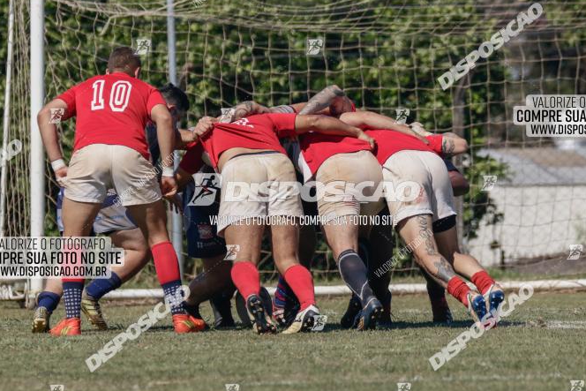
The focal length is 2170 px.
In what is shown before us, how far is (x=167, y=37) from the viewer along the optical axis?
25416 millimetres

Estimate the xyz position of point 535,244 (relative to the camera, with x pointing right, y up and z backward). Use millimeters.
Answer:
(3571, -728, -31995)

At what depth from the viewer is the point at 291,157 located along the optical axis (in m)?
15.5

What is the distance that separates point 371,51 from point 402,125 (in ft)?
36.7

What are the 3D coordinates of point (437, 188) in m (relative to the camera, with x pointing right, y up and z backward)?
(0.98, 0.05, -14.72)

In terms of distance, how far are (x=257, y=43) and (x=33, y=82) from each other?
6314 millimetres

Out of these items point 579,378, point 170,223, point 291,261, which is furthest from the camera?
point 170,223

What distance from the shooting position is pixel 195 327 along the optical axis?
14.8m

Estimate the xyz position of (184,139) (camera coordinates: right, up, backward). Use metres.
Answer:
(-0.76, 0.40, -15.23)

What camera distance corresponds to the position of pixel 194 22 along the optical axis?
2587 cm

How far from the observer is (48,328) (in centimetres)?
1508

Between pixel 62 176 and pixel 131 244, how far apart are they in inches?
70.2

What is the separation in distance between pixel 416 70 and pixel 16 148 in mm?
6022

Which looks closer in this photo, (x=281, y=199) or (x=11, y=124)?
(x=281, y=199)

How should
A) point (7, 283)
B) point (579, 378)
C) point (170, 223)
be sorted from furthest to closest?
1. point (170, 223)
2. point (7, 283)
3. point (579, 378)

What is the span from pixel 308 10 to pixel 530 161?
22.2 metres

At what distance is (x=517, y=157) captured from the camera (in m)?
43.0

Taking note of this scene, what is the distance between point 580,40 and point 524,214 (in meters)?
8.96

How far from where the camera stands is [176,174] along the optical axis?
1537 centimetres

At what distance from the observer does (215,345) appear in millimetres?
12571

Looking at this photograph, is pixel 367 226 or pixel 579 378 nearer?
pixel 579 378

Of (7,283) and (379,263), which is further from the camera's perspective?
(7,283)

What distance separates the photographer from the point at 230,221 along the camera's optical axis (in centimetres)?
1411
